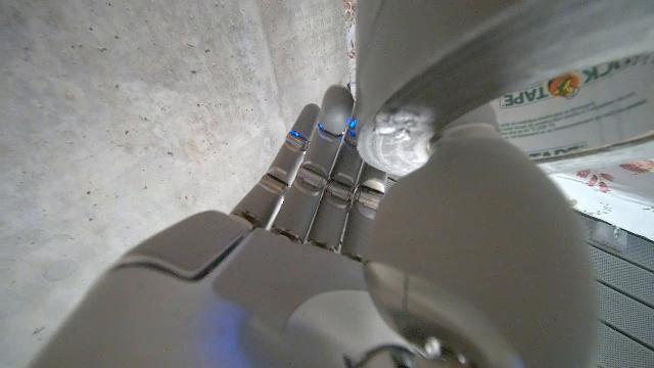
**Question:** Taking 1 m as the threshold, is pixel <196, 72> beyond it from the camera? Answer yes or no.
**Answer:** No

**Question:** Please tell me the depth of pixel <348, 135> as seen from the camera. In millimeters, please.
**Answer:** 124 mm

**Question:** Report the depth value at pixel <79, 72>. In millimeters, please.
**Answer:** 391 mm

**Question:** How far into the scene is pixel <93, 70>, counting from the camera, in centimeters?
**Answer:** 40.3 cm

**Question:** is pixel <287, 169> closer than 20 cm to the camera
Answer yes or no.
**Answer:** Yes

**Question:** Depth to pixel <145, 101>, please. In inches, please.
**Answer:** 18.9 in

